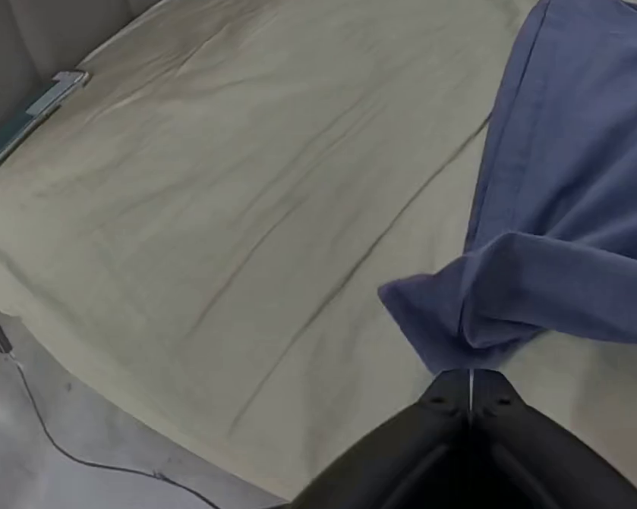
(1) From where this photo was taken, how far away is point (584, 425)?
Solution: 14.6 cm.
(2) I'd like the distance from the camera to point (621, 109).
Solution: 23.4 cm.
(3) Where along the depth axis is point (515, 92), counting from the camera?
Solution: 27.8 cm.
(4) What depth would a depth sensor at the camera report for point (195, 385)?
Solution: 20.1 cm.
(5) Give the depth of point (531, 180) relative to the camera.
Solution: 22.3 cm.
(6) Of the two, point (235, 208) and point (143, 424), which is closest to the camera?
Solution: Point (143, 424).
